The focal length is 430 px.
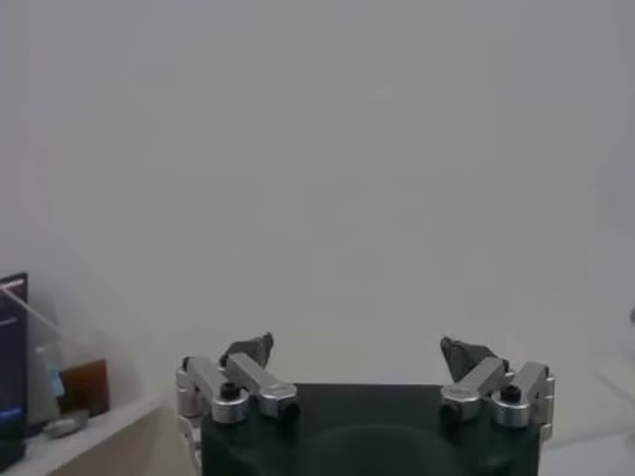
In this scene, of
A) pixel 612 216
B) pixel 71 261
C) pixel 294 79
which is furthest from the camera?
pixel 71 261

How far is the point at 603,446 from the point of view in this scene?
539mm

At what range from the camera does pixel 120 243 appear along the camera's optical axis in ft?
2.372

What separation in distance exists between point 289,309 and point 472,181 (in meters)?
0.340

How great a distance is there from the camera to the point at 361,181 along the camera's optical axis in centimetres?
65.1

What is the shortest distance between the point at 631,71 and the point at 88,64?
85.9 cm

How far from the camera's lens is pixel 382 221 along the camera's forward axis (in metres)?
0.643

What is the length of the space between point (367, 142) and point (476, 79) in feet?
0.613

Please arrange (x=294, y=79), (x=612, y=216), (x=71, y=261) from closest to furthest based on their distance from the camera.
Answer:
(x=612, y=216) → (x=294, y=79) → (x=71, y=261)

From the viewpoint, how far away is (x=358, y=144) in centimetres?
65.3

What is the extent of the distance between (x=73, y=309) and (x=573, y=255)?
800mm

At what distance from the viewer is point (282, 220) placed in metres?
0.672

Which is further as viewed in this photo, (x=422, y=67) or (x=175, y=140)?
(x=175, y=140)

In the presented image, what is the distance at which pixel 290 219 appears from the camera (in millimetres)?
670

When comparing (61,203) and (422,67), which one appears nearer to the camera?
(422,67)

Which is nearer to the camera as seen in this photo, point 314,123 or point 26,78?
point 314,123

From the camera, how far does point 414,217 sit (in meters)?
0.634

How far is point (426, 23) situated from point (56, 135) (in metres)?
0.641

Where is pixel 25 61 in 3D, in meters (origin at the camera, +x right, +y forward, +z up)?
(-0.507, 0.766, 0.307)

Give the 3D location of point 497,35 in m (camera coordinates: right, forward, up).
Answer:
(0.270, 0.620, 0.303)

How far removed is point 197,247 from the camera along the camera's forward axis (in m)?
0.698

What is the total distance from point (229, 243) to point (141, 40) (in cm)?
37.3

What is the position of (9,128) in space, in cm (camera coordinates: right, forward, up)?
(-53.5, 76.8, 19.0)
